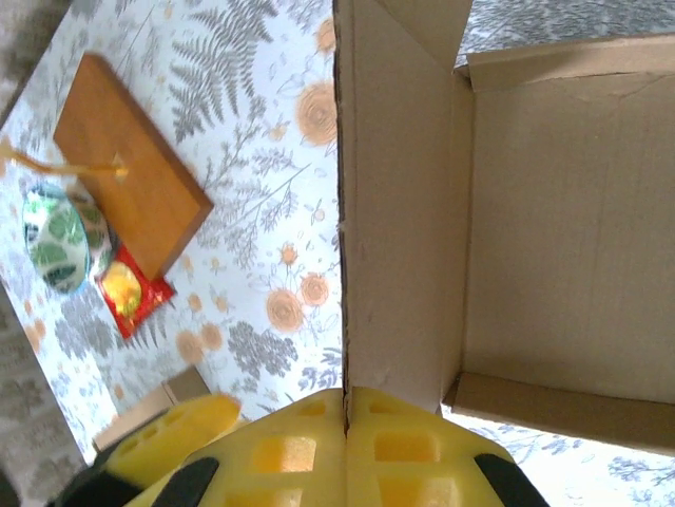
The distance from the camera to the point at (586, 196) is 225 mm.
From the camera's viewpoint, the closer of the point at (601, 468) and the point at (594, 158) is the point at (594, 158).
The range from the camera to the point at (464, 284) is 261 mm.
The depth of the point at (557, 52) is 202 mm.
